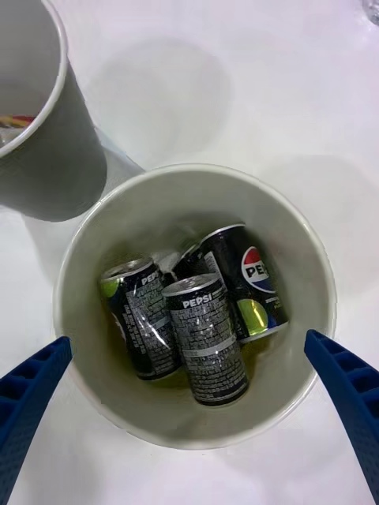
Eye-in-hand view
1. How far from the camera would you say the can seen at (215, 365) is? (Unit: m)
0.251
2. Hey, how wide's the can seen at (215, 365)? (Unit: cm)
4.7
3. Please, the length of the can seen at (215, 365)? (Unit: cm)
10.6
